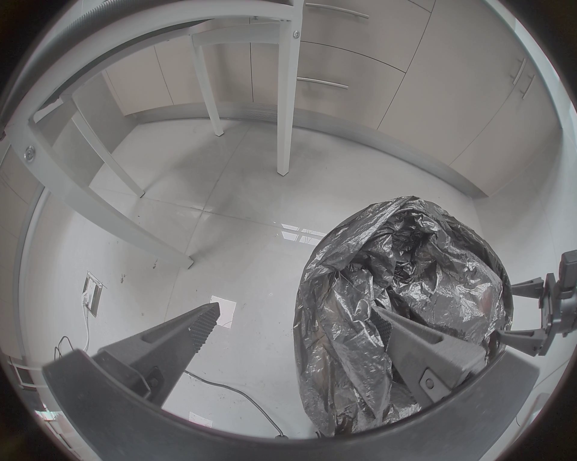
Input: distance from camera to pixel 361,156? (Unit: inches)
Output: 21.2
Input: How far does pixel 384,186 lie from the point of view of this shot? (Unit: inches)
Output: 19.2
Input: Give me the depth of pixel 218,245. (Unit: inches)
Output: 14.3
Input: what depth is pixel 267,245 at
(Unit: inches)
Output: 14.8
Input: What's the depth of pixel 205,165 in this frame? (Unit: inches)
Output: 18.2
Input: What distance is there between pixel 262,167 and pixel 218,245? (Unit: inches)
Output: 10.9
Input: Determine the distance from pixel 361,156 to pixel 384,186. (Unit: inches)
Output: 6.0
